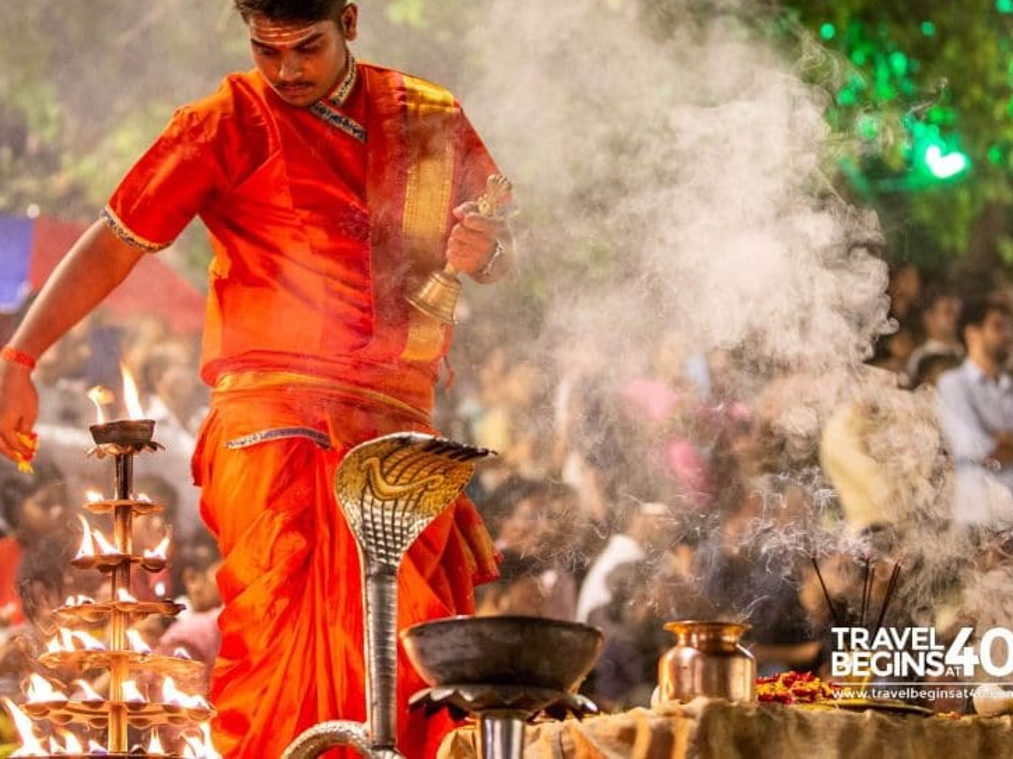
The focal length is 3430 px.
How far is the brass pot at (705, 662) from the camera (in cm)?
743.0
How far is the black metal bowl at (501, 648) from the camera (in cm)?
554.4
